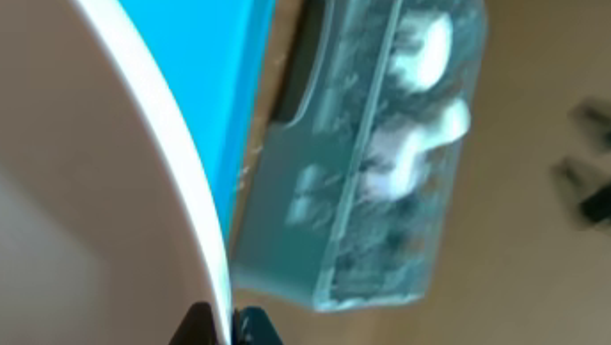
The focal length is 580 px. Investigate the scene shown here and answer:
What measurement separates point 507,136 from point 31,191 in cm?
110.9

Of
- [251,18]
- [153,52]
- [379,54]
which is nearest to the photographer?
[153,52]

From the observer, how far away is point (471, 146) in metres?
1.143

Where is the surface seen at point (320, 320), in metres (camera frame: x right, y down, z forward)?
(0.018, 0.219, 0.890)

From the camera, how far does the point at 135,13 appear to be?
15.25 inches

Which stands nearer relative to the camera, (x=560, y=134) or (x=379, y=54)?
(x=379, y=54)

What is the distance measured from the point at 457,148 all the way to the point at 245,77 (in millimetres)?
678

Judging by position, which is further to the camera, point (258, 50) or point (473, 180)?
point (473, 180)

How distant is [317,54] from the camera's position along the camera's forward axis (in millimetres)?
608

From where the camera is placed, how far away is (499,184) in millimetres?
1119

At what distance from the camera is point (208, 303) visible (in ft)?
0.293

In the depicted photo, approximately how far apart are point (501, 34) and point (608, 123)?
50.4 cm

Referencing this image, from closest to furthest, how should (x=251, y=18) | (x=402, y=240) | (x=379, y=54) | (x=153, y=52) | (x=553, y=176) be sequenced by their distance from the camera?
1. (x=153, y=52)
2. (x=251, y=18)
3. (x=379, y=54)
4. (x=402, y=240)
5. (x=553, y=176)

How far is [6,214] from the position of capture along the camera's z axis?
3.75 inches

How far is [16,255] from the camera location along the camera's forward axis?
9.8cm

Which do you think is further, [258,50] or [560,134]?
[560,134]

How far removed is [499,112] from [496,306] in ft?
1.154

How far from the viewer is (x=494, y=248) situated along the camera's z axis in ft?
3.653

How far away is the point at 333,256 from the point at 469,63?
2.057 ft

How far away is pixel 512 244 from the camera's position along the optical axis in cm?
110.4

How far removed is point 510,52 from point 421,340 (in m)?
0.567

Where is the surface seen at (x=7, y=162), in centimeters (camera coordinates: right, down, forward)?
(-5.0, -0.1, 9.2)

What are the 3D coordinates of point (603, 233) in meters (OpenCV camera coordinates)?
(0.494, 0.100, 1.052)
